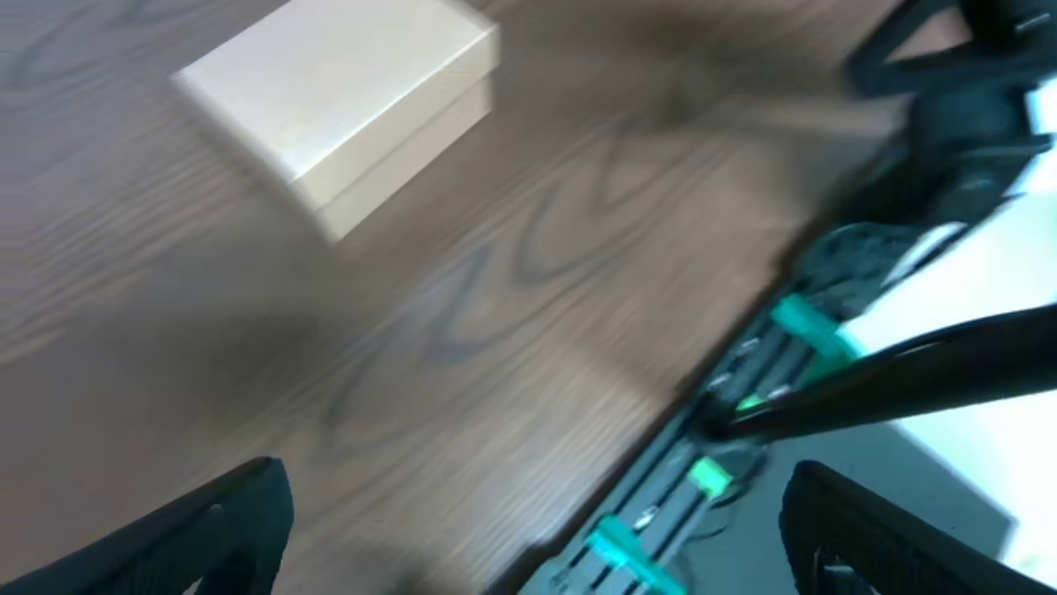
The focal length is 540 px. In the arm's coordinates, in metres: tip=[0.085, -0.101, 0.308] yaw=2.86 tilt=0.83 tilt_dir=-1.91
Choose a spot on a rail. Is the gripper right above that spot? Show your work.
Rail: pixel (710, 480)
Going straight down, the gripper lands at: (500, 501)
Error right in the picture ≈ 0.154 m
Error up in the picture ≈ 0.016 m
Picture right, in the arm's axes = (cos(yaw), sin(yaw)) = (cos(2.86), sin(2.86)) = (-0.961, 0.278)
Picture up, in the arm's axes = (-sin(yaw), cos(yaw)) = (-0.278, -0.961)
Move = error right × picture right + error up × picture up = 0.154 × (-0.961, 0.278) + 0.016 × (-0.278, -0.961) = (-0.152, 0.027) m
New position = tip + move = (0.085, -0.101) + (-0.152, 0.027) = (-0.067, -0.074) m
Length of the move = √((-0.152)² + 0.027²) = 0.154 m
Lined up (within 0.02 m)? 0.154 ≥ 0.02, so no
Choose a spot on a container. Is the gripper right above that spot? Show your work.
Container: pixel (339, 99)
Going straight down, the gripper lands at: (500, 501)
Error right in the picture ≈ -0.126 m
Error up in the picture ≈ 0.266 m
Picture right, in the arm's axes = (cos(yaw), sin(yaw)) = (cos(2.86), sin(2.86)) = (-0.961, 0.278)
Picture up, in the arm's axes = (-sin(yaw), cos(yaw)) = (-0.278, -0.961)
Move = error right × picture right + error up × picture up = -0.126 × (-0.961, 0.278) + 0.266 × (-0.278, -0.961) = (0.047, -0.291) m
New position = tip + move = (0.085, -0.101) + (0.047, -0.291) = (0.132, -0.392) m
Length of the move = √(0.047² + (-0.291)²) = 0.295 m
Lined up (within 0.02 m)? 0.295 ≥ 0.02, so no
